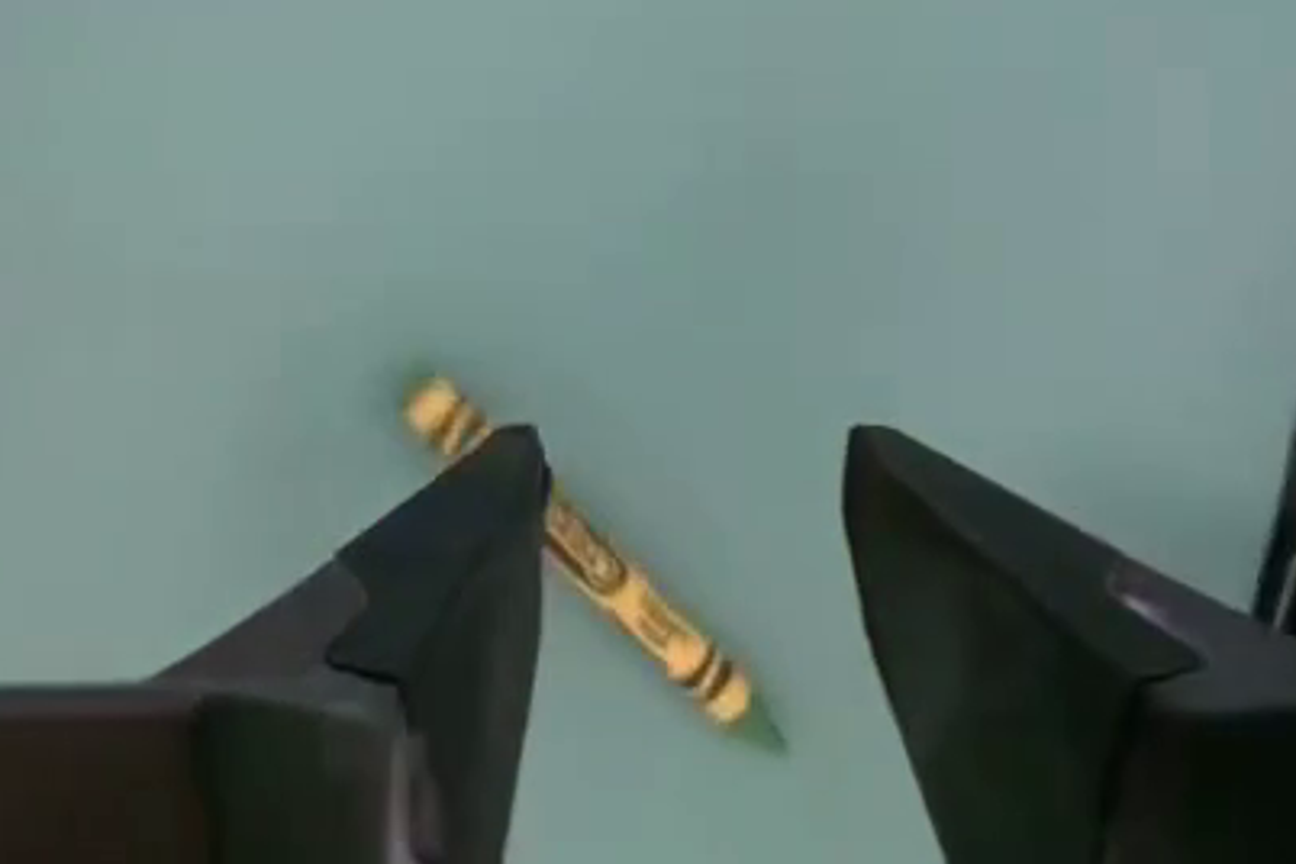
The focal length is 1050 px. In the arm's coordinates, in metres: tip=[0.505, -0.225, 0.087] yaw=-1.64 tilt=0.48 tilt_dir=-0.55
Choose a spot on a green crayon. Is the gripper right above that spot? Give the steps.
Green crayon: pixel (591, 552)
Going straight down, the gripper lands at: (548, 435)
Error right in the image ≈ 0.006 m
Error up in the image ≈ -0.021 m
Image right, in the arm's axes = (cos(yaw), sin(yaw)) = (cos(-1.64), sin(-1.64)) = (-0.069, -0.998)
Image up, in the arm's axes = (-sin(yaw), cos(yaw)) = (0.998, -0.069)
Move = error right × image right + error up × image up = 0.006 × (-0.069, -0.998) + (-0.021) × (0.998, -0.069) = (-0.021, -0.005) m
Goal = tip + move = (0.505, -0.225) + (-0.021, -0.005) = (0.484, -0.230) m
Distance to move = √((-0.021)² + (-0.005)²) = 0.022 m
Lined up (within 0.02 m)? 0.022 ≥ 0.02, so no
